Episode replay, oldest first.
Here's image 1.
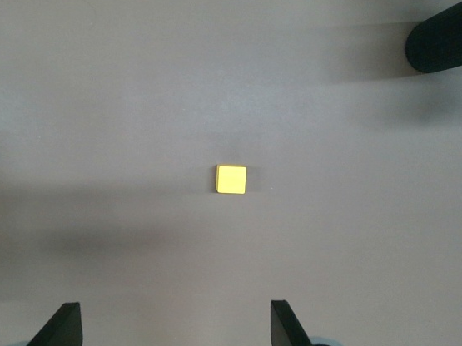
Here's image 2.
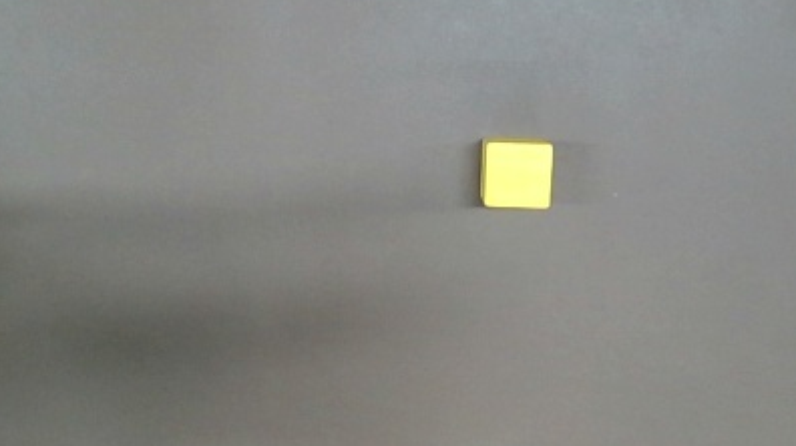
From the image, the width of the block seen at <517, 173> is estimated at 55 mm.
